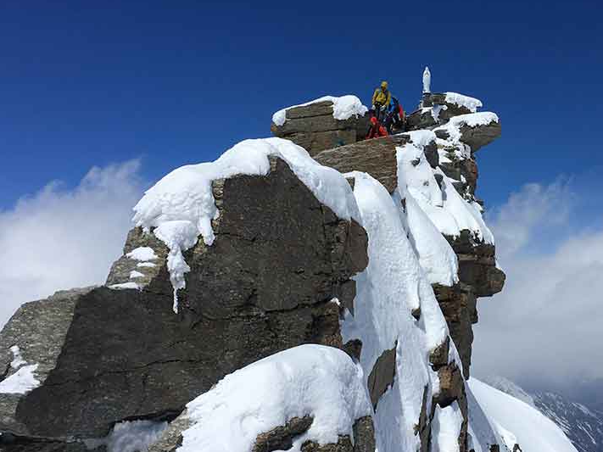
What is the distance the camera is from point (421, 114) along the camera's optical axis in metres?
54.6

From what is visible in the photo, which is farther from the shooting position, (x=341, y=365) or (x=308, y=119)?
(x=308, y=119)

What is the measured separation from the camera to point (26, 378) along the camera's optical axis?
7.92 metres

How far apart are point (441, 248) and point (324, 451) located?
1508 cm

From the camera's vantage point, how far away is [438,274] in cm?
2113

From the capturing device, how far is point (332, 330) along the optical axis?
12625mm

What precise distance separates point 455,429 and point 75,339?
13.4 metres

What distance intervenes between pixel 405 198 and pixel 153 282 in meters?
14.9

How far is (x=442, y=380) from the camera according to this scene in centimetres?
1679

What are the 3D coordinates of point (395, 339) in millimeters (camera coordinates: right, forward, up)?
(3070, 15119, -3697)

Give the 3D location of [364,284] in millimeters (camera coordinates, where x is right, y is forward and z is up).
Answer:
(2017, 14981, -1870)

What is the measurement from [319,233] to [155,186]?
4641 millimetres

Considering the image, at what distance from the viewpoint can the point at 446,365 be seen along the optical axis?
1700cm

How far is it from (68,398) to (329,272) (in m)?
6.97

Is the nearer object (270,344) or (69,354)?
(69,354)

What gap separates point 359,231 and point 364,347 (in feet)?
11.5

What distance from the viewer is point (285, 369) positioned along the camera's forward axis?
8.50 metres

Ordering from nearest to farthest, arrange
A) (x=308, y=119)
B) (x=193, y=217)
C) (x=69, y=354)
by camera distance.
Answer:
1. (x=69, y=354)
2. (x=193, y=217)
3. (x=308, y=119)

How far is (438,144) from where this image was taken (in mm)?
42351

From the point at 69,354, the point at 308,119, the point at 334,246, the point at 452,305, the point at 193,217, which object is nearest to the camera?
the point at 69,354

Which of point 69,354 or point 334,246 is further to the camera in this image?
point 334,246

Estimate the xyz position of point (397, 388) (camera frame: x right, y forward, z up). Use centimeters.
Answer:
(296, 1428, -502)

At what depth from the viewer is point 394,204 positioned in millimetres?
19366
